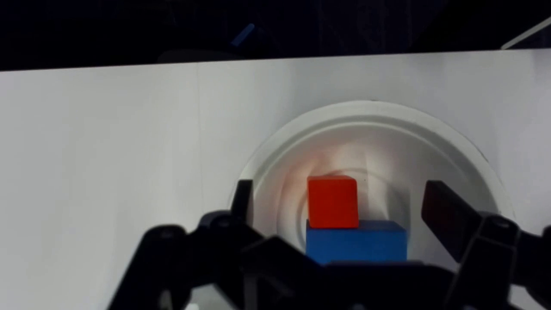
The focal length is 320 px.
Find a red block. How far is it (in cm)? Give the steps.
Position in the image: (332, 202)
Opposite edges: (331, 175), (333, 228)
Size in the image = √((333 - 331)² + (228 - 175)²) = 53 px
Actual size ≈ 3.3 cm
Depth = focal length · actual size / size in the image = 320 · 3.3 / 53 = 19.9 cm
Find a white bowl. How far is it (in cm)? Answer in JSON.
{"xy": [365, 107], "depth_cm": 19.4}
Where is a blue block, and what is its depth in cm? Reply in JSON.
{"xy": [356, 243], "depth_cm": 19.4}
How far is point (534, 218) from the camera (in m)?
0.219
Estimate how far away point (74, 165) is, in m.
0.253
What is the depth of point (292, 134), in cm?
19.7
